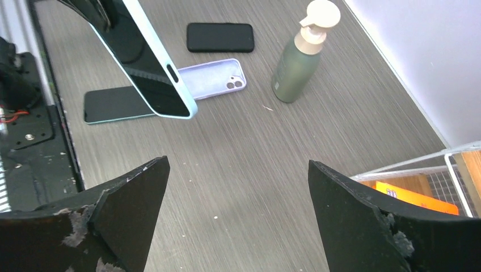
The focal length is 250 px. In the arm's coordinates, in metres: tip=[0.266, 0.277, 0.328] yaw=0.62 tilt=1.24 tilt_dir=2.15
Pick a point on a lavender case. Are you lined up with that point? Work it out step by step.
Lavender case: at (212, 79)
Spot straight below the gripper: (218, 207)
Offset right in the image: about -0.021 m
Offset up in the image: about 0.261 m
Image right, in the arm's axes = (cos(yaw), sin(yaw)) = (cos(0.62), sin(0.62)) = (0.814, 0.581)
Image up, in the arm's axes = (-sin(yaw), cos(yaw)) = (-0.581, 0.814)
Move = offset right * image right + offset up * image up = -0.021 * (0.814, 0.581) + 0.261 * (-0.581, 0.814) = (-0.169, 0.200) m
Target = tip + move = (0.266, 0.277) + (-0.169, 0.200) = (0.097, 0.477) m
Length of the move = sqrt((-0.169)^2 + 0.200^2) = 0.262 m
Lined up (within 0.02 m)? 0.262 >= 0.02, so no
